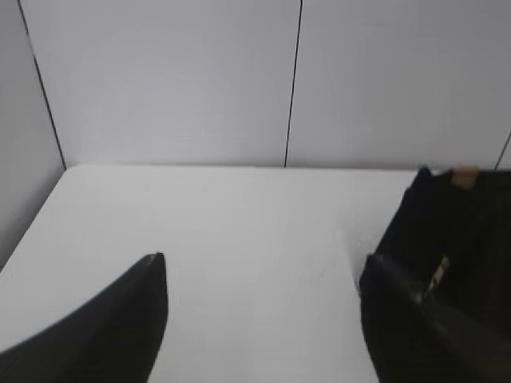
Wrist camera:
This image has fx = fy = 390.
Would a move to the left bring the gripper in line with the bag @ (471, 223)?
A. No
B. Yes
A.
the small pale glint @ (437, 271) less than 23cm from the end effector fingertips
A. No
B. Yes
A.
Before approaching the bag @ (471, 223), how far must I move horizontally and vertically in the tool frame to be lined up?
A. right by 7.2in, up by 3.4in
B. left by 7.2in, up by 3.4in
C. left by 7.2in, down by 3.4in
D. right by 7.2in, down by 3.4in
D.
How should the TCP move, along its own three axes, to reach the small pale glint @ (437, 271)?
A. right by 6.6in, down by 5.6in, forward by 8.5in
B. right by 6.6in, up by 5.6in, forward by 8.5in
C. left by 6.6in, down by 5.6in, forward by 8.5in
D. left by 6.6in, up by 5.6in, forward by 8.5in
A.
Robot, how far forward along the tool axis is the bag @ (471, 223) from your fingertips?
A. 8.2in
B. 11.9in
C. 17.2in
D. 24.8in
A.
